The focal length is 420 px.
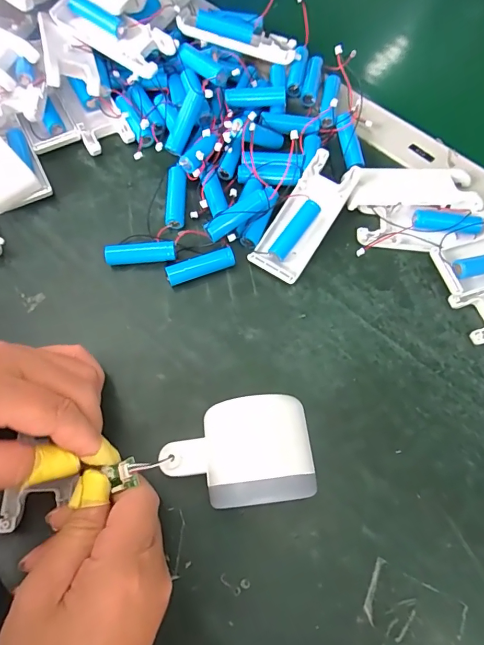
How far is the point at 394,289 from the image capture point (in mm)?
315

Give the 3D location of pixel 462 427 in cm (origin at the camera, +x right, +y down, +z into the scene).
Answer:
(14.7, 7.0, 28.0)

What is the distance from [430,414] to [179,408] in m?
0.169

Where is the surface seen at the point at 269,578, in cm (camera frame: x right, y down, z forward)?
(1.6, 14.9, 24.3)

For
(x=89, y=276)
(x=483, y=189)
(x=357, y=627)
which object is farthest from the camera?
(x=483, y=189)

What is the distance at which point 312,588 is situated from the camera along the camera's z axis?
9.56 inches

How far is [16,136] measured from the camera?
337mm

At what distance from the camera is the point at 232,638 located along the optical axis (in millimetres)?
231

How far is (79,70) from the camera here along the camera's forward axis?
333 mm

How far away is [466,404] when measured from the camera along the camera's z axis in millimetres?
286

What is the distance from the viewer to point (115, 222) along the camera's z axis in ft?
1.065

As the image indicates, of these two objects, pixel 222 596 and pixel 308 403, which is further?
pixel 308 403

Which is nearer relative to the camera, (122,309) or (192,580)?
(192,580)

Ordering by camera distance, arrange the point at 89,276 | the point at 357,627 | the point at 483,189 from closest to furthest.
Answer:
the point at 357,627 → the point at 89,276 → the point at 483,189

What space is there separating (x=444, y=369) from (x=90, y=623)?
0.256 metres

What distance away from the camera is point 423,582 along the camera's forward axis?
245mm

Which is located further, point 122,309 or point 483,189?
point 483,189

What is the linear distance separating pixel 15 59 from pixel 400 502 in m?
0.431

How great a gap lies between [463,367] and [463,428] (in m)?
0.043

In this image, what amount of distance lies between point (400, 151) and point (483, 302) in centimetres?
15.1

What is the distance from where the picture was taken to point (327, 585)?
244 mm

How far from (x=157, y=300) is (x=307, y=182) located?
14.8 centimetres

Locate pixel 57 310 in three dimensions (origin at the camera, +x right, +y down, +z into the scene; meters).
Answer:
(-0.132, -0.008, 0.298)
